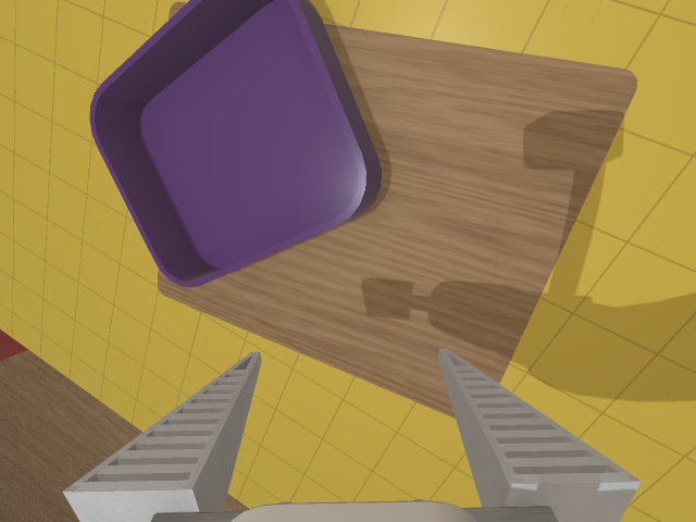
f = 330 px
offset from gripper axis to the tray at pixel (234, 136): Left 92 millimeters, up 91 millimeters.
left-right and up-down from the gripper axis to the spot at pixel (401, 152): Right 38 millimeters, up 82 millimeters.
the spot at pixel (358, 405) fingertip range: 161 millimeters.
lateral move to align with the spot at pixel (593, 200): Right 151 millimeters.
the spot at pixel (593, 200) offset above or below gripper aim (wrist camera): Up 58 millimeters.
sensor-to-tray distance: 267 millimeters.
